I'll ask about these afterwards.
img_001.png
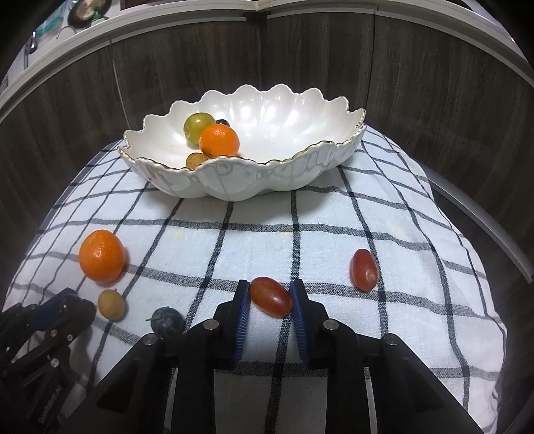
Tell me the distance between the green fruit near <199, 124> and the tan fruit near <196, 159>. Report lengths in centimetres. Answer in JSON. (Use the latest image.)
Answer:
{"value_cm": 7.5}
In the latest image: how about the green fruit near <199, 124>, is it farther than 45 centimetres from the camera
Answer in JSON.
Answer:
{"value": false}
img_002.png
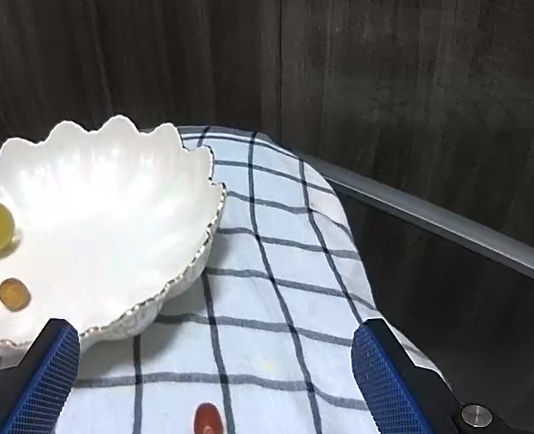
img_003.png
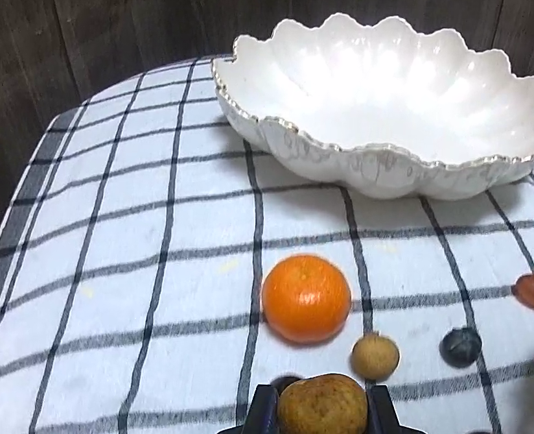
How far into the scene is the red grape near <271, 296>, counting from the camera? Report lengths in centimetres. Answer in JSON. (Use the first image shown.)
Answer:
{"value_cm": 11.3}
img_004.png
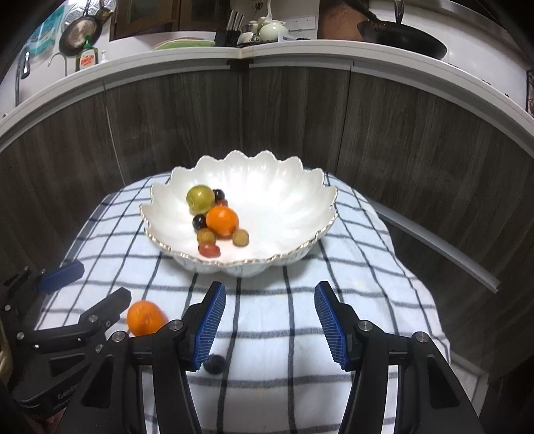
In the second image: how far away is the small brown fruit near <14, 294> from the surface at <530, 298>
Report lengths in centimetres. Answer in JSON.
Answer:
{"value_cm": 56.0}
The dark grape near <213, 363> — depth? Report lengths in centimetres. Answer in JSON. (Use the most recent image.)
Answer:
{"value_cm": 16.1}
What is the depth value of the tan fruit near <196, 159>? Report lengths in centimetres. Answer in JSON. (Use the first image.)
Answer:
{"value_cm": 20.1}
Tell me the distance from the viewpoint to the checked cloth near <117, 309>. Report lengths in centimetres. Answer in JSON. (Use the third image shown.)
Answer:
{"value_cm": 22.2}
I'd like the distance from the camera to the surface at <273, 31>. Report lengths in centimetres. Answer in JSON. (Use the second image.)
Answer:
{"value_cm": 51.2}
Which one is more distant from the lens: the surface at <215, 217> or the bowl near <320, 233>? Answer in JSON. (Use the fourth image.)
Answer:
{"value": "surface at <215, 217>"}
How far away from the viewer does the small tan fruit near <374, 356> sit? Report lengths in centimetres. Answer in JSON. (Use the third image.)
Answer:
{"value_cm": 17.1}
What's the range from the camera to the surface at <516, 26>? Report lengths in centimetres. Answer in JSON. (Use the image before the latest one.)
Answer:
{"value_cm": 45.0}
